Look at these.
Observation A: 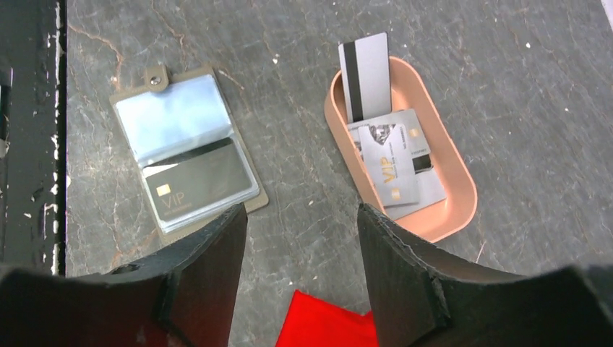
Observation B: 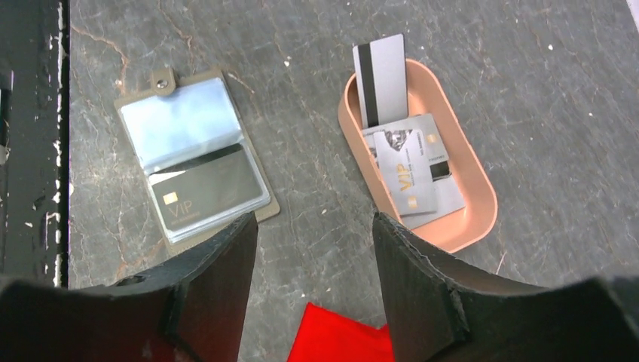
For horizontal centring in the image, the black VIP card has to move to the right.
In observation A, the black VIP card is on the left.
